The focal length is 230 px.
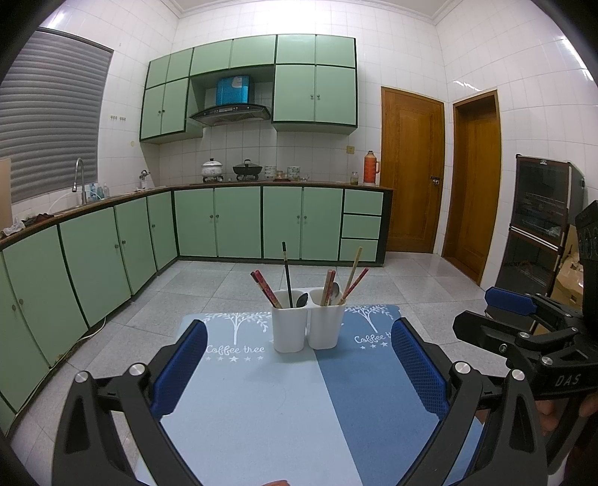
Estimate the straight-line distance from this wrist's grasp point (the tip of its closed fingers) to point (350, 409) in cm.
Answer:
31.7

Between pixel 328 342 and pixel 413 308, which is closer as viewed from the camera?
pixel 328 342

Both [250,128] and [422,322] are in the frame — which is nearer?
[422,322]

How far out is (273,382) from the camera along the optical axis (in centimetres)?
38.6

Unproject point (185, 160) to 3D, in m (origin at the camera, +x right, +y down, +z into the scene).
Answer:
(-1.356, -1.134, 2.362)

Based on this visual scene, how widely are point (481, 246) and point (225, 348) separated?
2622mm

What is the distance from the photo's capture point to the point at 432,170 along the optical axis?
92.46 inches

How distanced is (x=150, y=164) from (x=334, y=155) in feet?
7.155

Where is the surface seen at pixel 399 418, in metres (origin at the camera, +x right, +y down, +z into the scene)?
(0.175, 0.284, 0.291)

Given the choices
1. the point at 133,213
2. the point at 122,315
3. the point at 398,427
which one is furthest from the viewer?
the point at 133,213

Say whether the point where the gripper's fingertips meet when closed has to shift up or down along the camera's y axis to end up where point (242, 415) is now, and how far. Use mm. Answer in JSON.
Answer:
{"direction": "down", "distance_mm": 236}

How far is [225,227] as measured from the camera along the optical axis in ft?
6.927

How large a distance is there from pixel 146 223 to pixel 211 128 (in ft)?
4.552

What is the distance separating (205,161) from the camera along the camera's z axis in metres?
2.369

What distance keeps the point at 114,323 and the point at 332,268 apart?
1.911 m

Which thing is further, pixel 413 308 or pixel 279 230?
pixel 279 230

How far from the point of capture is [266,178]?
2.101m

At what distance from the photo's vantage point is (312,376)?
404 mm

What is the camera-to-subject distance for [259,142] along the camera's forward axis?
7.555 feet

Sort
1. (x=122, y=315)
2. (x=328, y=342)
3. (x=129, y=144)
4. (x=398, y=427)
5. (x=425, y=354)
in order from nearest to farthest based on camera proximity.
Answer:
(x=425, y=354) < (x=398, y=427) < (x=328, y=342) < (x=122, y=315) < (x=129, y=144)

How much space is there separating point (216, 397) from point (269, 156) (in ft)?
7.970

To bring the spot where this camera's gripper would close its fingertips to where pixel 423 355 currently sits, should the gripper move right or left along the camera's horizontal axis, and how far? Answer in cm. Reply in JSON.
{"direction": "right", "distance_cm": 5.0}

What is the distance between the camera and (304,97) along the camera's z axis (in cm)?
175.2

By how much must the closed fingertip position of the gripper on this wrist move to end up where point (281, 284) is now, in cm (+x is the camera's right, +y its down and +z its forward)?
(-13.3, 20.9, 172.3)

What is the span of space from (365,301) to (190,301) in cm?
128.7

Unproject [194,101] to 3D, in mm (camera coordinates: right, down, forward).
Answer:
(-1126, -1646, 1886)

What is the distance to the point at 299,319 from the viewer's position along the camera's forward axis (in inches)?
16.93
